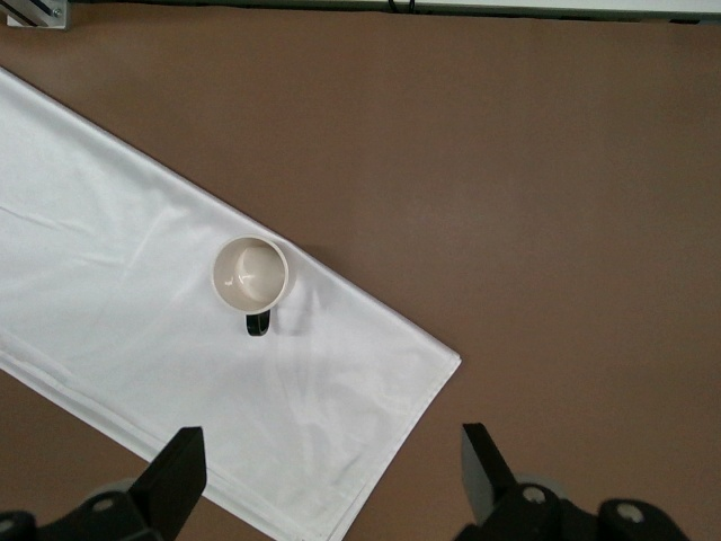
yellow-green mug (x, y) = not in this picture
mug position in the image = (250, 274)
